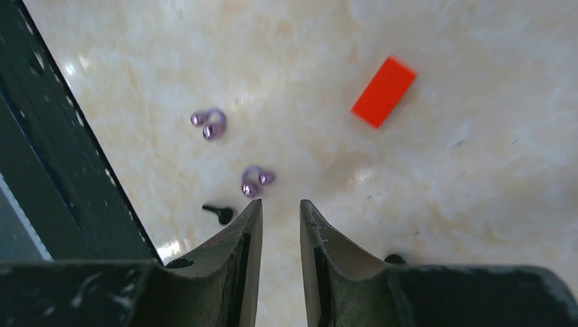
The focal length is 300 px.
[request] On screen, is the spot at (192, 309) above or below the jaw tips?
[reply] below
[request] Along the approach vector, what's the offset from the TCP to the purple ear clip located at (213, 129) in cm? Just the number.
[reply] 10.7
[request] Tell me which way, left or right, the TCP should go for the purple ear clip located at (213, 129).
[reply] left
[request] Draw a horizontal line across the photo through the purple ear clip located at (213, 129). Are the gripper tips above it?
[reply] no
